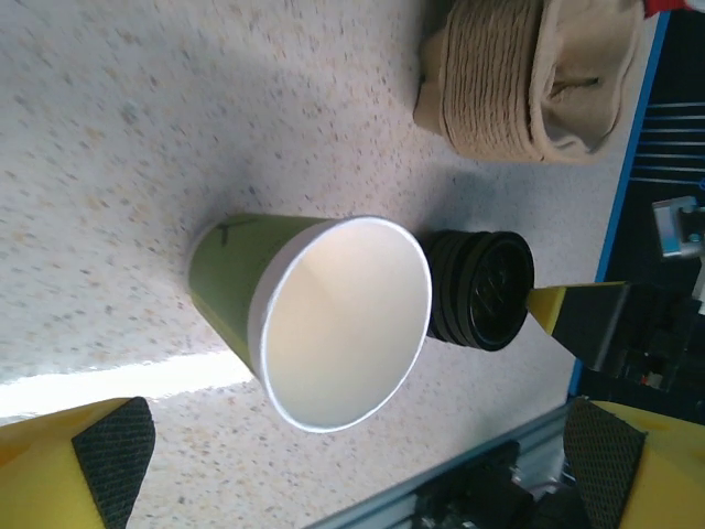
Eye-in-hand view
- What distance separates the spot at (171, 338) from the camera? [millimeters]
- About 234 mm.
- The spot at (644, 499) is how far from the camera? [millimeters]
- About 69 mm.
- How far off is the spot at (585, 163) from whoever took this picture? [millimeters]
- About 272 mm.
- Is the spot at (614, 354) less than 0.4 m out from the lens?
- Yep.
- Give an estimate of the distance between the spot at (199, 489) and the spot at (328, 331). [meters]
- About 0.145 m.
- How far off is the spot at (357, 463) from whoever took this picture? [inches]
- About 14.2 in.
